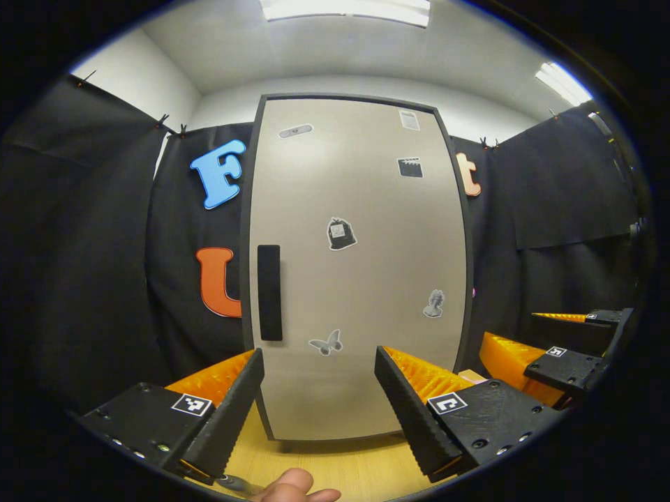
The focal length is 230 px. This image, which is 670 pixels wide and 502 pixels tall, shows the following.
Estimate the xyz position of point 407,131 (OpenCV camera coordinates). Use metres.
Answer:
(0.138, -0.252, 0.344)

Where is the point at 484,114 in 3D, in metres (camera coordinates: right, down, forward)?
(1.025, -1.042, 0.962)

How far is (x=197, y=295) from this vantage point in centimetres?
67.9

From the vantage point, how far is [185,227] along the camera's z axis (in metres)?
0.723

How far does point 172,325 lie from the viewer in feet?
2.116

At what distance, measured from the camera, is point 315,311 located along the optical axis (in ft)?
0.950

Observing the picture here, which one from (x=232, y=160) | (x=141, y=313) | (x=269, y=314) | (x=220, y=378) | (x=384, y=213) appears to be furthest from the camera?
(x=232, y=160)

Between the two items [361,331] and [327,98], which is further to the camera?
[327,98]

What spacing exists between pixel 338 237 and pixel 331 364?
208 millimetres

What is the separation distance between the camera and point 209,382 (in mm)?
76

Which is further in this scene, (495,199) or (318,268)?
(495,199)

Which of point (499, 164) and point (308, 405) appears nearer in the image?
point (308, 405)

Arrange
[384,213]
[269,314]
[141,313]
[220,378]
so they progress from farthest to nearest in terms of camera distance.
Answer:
1. [141,313]
2. [384,213]
3. [269,314]
4. [220,378]

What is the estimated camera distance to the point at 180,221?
2.367 feet

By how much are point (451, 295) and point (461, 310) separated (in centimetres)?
3.6

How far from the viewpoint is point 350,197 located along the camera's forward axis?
1.034ft

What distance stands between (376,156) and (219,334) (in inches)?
30.32

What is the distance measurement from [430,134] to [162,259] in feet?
3.122

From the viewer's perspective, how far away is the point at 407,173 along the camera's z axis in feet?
1.085

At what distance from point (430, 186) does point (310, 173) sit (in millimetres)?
197

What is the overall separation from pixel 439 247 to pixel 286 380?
326 millimetres

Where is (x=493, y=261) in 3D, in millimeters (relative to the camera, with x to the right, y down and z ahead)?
(742, 54, 854)

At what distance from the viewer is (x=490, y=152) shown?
3.059 feet
